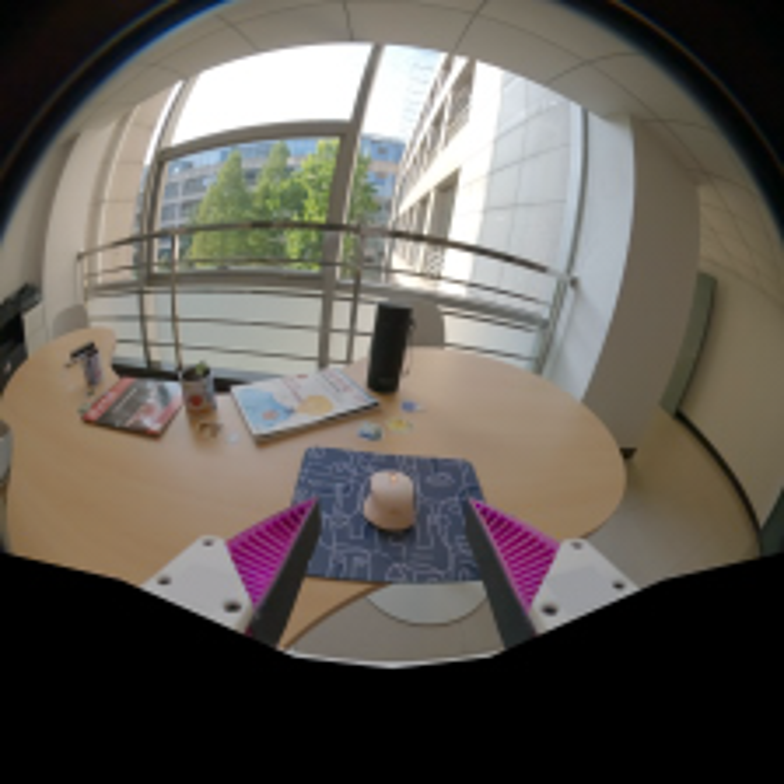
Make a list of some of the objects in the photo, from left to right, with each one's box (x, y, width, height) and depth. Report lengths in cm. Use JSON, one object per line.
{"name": "pen holder cup", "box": [178, 368, 39, 45], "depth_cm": 51.0}
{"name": "dark blue placemat", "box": [290, 448, 193, 136], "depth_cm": 38.0}
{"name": "black cylindrical speaker", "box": [368, 301, 45, 91], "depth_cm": 67.8}

